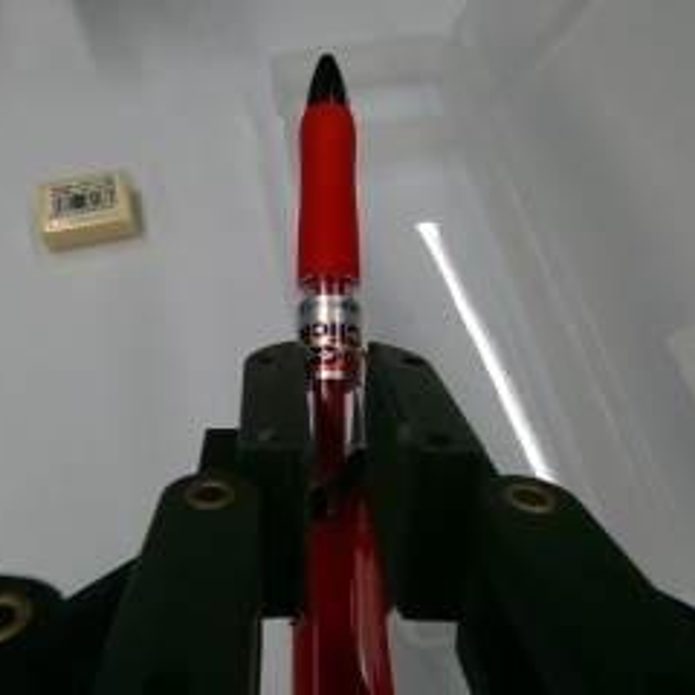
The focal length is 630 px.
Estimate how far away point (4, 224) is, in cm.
23.5
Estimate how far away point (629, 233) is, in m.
0.182
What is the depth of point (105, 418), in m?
0.202
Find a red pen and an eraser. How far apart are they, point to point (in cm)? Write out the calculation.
Red pen: pixel (340, 629), depth: about 8.0 cm
Eraser: pixel (88, 218), depth: about 22.0 cm
Difference in the image plane: about 10.9 cm
Depth difference = 22.0 - 8.0 = 14.0 cm
Distance = sqrt(difference in the image plane^2 + depth difference^2) = sqrt(10.9^2 + 14.0^2) = 17.7 cm
